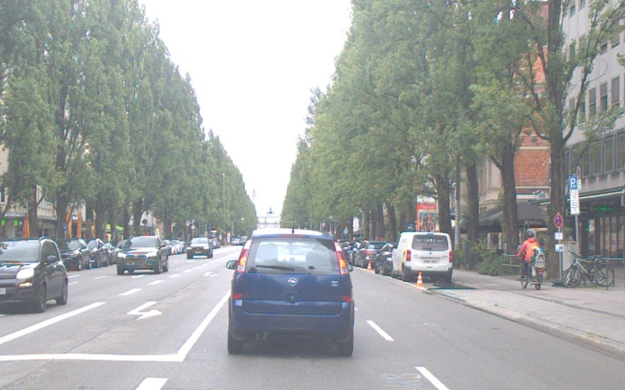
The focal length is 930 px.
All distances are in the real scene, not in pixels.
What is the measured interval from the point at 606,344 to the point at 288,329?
5.31m

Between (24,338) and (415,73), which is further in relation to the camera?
(415,73)

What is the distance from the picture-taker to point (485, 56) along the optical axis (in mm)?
35244

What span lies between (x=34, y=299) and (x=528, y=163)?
53.2 metres

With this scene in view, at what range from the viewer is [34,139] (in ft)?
179

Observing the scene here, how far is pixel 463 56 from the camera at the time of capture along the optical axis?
41106mm

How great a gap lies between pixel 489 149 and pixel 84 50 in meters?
44.0

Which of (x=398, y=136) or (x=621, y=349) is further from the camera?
(x=398, y=136)

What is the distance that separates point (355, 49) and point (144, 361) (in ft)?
201

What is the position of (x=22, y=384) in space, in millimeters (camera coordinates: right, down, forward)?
(-2966, 1850, 9377)

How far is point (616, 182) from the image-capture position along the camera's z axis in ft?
156

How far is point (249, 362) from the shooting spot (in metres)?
11.4

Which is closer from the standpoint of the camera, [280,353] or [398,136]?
[280,353]

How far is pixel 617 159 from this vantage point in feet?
153

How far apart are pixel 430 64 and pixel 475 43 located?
23.9ft

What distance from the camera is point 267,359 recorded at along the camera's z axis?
11.8 meters

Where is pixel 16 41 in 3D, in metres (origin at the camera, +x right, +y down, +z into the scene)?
(-17.01, -8.42, 53.43)

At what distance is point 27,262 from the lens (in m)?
19.4

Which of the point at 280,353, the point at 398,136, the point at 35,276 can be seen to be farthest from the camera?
the point at 398,136

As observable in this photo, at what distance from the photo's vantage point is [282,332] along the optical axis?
37.0 feet

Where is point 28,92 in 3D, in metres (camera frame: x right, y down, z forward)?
(-15.98, -5.48, 52.28)

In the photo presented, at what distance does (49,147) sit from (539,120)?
3735 cm

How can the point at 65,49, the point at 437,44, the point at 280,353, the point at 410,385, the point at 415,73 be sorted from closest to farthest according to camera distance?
the point at 410,385 < the point at 280,353 < the point at 437,44 < the point at 415,73 < the point at 65,49
